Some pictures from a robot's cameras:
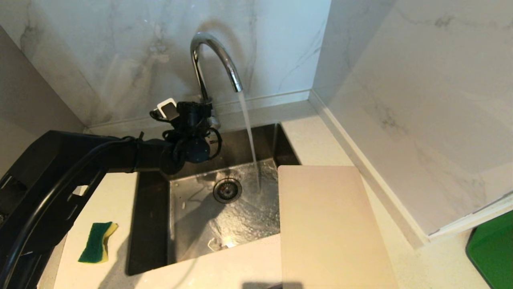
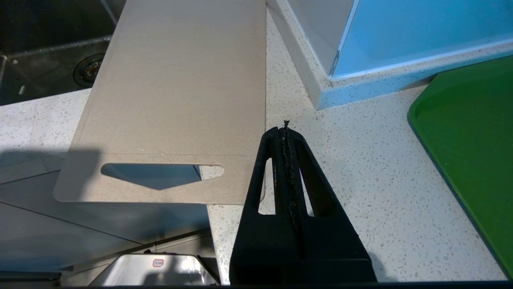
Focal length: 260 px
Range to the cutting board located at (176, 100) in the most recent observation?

~0.360m

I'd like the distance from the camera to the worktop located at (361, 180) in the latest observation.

~0.305m

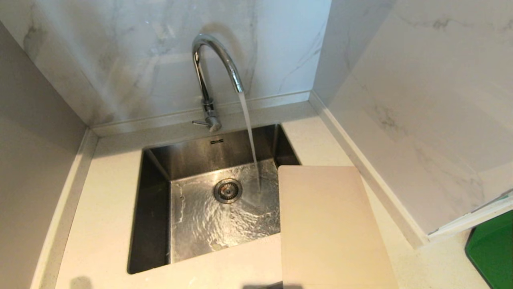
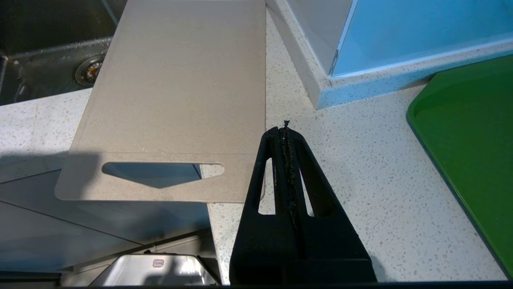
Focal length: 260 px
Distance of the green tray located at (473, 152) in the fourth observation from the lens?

~0.322m

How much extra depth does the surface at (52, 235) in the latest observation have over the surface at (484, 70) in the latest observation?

~0.291m

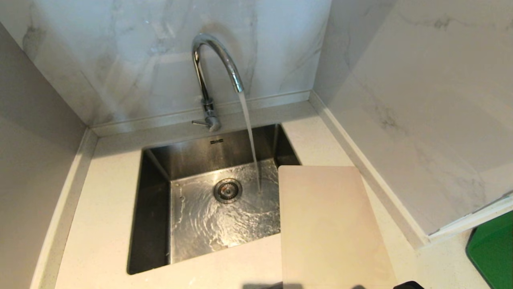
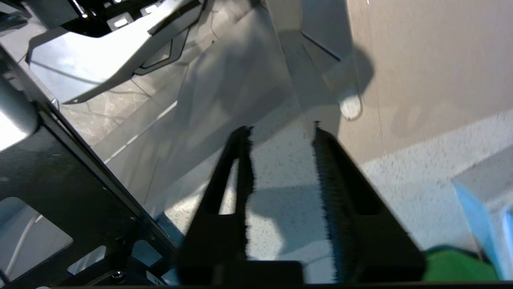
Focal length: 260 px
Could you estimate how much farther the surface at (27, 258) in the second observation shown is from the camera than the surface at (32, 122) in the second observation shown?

~0.401m

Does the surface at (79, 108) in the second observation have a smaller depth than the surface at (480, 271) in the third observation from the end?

no

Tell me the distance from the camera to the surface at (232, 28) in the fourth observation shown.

~0.426m

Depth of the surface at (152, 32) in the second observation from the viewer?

~0.421m

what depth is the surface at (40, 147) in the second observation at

~0.334m

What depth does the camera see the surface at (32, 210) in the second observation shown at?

~0.479m

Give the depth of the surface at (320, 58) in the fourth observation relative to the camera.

~0.325m

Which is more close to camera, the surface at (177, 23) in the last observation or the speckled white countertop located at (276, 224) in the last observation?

the speckled white countertop located at (276, 224) in the last observation

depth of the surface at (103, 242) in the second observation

~0.821m

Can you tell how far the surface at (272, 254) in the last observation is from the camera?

~0.305m

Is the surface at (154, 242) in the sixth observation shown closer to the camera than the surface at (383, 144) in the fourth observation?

yes

